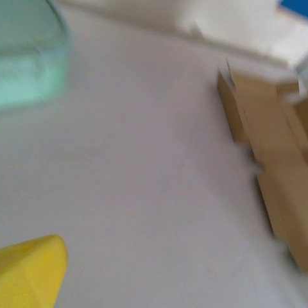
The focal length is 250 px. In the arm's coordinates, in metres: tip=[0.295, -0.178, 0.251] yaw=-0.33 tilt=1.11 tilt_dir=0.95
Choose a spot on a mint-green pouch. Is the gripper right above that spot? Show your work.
Mint-green pouch: at (14, 58)
Spot straight below the gripper: (81, 293)
Offset right in the picture ≈ -0.129 m
Offset up in the picture ≈ 0.205 m
Picture right, in the arm's axes = (cos(yaw), sin(yaw)) = (cos(-0.33), sin(-0.33)) = (0.946, -0.324)
Picture up, in the arm's axes = (-sin(yaw), cos(yaw)) = (0.324, 0.946)
Move = offset right × picture right + offset up × picture up = -0.129 × (0.946, -0.324) + 0.205 × (0.324, 0.946) = (-0.056, 0.236) m
Goal = tip + move = (0.295, -0.178) + (-0.056, 0.236) = (0.239, 0.058) m
Distance to move = √((-0.056)² + 0.236²) = 0.243 m
Lined up (within 0.02 m)? 0.243 ≥ 0.02, so no
